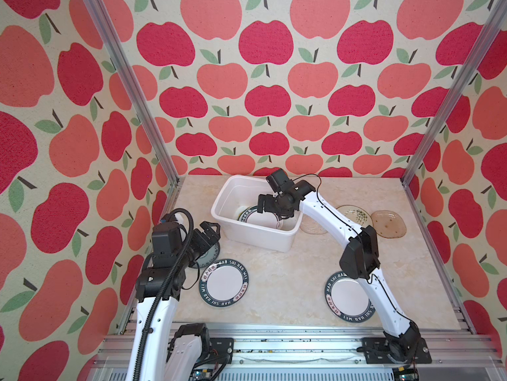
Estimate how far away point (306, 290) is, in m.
0.88
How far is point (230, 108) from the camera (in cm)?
99.2
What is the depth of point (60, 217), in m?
0.62
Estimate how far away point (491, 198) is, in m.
0.77
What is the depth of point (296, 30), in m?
0.80
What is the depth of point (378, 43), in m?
0.83
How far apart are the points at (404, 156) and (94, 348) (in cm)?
143.0
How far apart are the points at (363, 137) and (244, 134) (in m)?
0.54
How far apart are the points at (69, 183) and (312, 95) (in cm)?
84.8
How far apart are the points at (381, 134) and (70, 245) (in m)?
1.18
